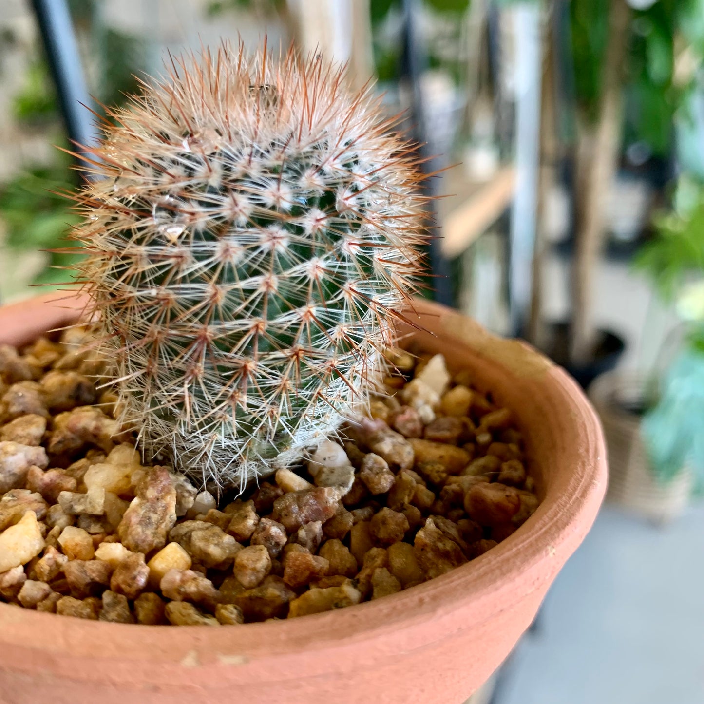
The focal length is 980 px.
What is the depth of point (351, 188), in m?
0.148
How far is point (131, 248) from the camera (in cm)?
14.3
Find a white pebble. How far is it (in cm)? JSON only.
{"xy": [435, 374], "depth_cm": 19.2}
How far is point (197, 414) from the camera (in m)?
0.151
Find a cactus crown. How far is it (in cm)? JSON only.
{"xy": [247, 256], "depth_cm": 14.2}
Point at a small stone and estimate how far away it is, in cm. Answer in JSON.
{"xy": [150, 512], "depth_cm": 15.4}
